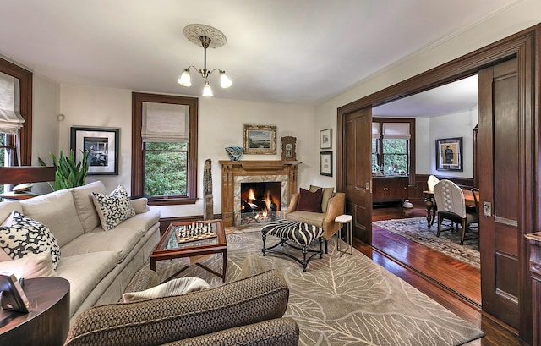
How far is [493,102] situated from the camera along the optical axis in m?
1.95

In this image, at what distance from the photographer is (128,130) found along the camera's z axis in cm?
421

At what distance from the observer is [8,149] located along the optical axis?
3068mm

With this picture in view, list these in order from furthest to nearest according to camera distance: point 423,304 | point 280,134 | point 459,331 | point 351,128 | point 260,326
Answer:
1. point 280,134
2. point 351,128
3. point 423,304
4. point 459,331
5. point 260,326

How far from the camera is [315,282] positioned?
2.48m

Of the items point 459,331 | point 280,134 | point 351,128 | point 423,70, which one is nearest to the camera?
point 459,331

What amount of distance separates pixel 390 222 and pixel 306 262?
121 inches

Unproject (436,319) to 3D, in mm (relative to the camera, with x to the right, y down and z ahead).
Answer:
(1426, 1256, 1925)

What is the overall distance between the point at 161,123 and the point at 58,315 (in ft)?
12.4

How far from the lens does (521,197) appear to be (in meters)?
1.74

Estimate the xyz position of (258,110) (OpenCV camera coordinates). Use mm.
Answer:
(-271, -1382, 4953)

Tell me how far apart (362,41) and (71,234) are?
12.0 feet

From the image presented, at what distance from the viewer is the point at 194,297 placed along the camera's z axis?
0.75 m

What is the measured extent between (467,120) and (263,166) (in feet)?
17.9

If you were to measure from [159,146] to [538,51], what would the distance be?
504 cm

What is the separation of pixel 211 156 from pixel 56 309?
3.69m

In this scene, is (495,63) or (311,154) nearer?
(495,63)

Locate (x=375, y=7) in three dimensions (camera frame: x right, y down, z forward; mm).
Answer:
(873, -1374, 1859)

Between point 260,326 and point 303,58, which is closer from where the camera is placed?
point 260,326

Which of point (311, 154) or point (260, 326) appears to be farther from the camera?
point (311, 154)

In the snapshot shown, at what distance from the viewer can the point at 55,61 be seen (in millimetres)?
2986

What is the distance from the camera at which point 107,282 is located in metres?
1.93

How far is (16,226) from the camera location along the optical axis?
1603 millimetres
